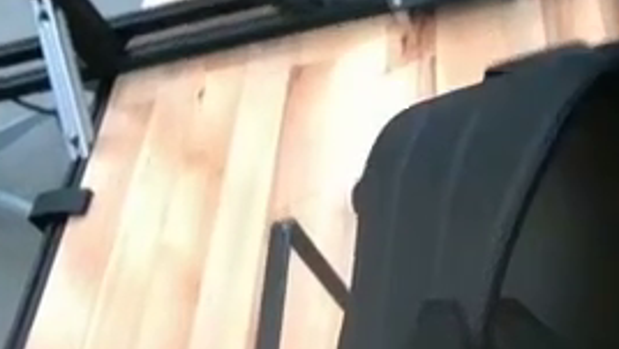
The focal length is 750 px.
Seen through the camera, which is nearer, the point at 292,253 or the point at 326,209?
the point at 292,253

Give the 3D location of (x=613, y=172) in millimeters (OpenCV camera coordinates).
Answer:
(57, 0, 135)

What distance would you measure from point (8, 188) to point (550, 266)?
2192 millimetres

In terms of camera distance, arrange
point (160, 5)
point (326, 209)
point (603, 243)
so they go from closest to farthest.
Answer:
point (603, 243) < point (326, 209) < point (160, 5)

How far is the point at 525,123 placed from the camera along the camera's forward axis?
0.364 ft

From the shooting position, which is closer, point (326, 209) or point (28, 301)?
point (326, 209)

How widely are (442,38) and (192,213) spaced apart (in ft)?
0.86

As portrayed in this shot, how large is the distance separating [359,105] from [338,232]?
0.422ft

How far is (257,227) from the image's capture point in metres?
0.60

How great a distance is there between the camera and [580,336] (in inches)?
5.35

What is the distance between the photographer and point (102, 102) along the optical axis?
2.565 ft

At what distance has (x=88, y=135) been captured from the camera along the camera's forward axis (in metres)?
0.75

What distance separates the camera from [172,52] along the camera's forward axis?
0.78m

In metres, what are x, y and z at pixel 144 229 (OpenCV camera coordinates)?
(-0.135, 0.047, 0.645)

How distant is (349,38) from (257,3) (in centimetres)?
11.6

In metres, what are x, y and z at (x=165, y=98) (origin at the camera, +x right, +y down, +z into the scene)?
(-0.136, -0.073, 0.747)

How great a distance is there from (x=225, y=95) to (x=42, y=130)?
1712 mm

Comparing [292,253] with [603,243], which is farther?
[292,253]

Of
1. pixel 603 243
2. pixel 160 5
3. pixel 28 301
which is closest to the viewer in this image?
pixel 603 243

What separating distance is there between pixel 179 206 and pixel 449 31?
27.8 centimetres

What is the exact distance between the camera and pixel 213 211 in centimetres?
62.7

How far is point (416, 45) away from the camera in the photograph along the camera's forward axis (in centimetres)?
65.7

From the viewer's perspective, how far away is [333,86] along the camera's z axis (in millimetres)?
665
